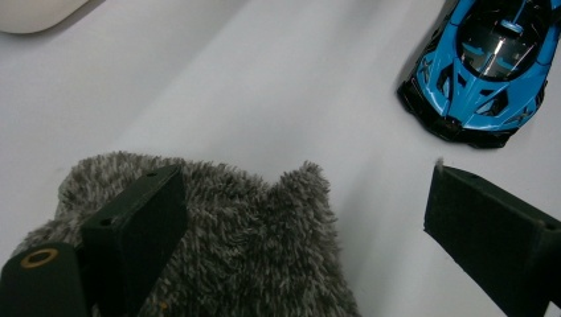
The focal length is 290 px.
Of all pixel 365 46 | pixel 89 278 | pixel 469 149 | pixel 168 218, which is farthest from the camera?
pixel 365 46

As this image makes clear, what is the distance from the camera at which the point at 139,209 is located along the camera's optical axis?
2.68 inches

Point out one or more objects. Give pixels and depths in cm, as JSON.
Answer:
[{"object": "grey cloth", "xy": [238, 243], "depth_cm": 11.8}]

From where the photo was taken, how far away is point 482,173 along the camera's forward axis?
162 mm

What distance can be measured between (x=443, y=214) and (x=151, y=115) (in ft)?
0.516

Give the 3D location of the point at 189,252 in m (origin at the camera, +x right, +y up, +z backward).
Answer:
(-0.034, -0.036, -0.108)

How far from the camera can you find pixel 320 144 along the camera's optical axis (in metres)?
0.166

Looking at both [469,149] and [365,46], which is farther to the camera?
[365,46]

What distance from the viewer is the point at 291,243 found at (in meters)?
0.103

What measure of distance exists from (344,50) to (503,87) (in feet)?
0.309

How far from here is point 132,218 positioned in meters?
0.065

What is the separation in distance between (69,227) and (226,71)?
0.122 meters

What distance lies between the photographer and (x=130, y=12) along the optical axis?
201mm

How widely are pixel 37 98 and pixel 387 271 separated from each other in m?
0.220

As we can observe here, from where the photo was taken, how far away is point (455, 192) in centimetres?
7.1

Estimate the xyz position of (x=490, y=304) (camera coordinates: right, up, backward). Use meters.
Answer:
(0.100, -0.070, -0.136)

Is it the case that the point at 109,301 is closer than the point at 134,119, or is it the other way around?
the point at 109,301

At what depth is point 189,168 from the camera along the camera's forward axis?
12.6cm
